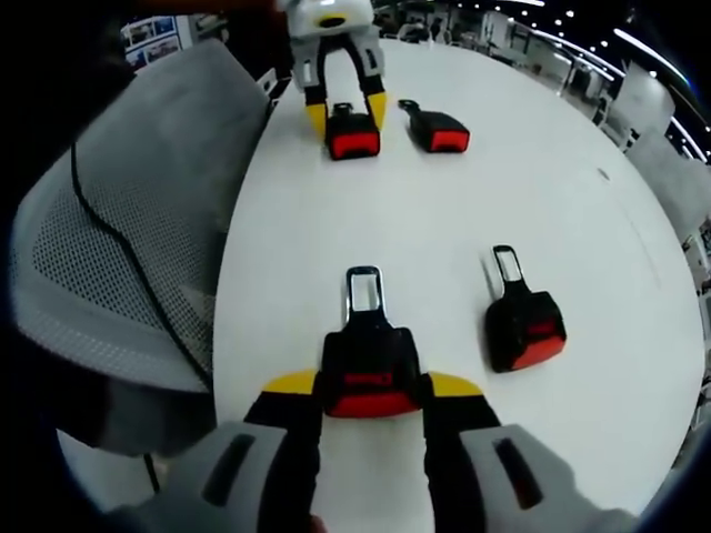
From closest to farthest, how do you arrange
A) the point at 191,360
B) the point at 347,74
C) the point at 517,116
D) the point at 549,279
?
the point at 191,360, the point at 549,279, the point at 517,116, the point at 347,74

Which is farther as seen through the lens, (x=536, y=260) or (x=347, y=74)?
(x=347, y=74)

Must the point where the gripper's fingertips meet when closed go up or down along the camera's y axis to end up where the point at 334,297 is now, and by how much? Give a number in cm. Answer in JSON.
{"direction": "up", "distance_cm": 4.6}

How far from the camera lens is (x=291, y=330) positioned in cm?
13.9

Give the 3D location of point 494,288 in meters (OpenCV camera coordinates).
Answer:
(0.095, 0.011, 0.149)

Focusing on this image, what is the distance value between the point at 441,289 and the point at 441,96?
1.250 ft

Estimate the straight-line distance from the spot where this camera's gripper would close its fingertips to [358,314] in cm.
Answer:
3.9

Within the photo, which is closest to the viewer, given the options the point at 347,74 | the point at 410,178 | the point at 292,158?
the point at 410,178

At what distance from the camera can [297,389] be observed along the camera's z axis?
85 millimetres

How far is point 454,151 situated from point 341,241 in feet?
0.55

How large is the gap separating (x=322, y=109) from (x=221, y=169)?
12.8 cm

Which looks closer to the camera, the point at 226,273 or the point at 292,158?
the point at 226,273

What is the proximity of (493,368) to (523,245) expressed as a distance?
0.11 meters

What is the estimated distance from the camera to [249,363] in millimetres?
129

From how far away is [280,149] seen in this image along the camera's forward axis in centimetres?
23.2

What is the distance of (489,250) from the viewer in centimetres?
16.4

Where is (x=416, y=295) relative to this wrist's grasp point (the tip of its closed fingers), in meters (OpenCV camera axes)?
(0.030, -0.046, 0.023)

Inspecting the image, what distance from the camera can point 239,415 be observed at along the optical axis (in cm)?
11.3

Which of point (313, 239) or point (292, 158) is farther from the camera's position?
point (292, 158)

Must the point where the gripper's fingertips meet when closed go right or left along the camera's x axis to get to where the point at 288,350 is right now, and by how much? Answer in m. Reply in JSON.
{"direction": "left", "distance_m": 0.050}

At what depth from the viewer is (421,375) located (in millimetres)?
113

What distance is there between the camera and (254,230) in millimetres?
177

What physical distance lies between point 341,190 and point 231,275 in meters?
0.12

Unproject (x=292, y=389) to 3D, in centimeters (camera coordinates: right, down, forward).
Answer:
(-2.9, 4.8, 8.5)

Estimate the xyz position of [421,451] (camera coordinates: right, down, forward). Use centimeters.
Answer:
(3.4, 10.3, 10.4)

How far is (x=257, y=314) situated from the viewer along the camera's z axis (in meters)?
0.14

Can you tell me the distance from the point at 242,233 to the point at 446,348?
17.5 cm
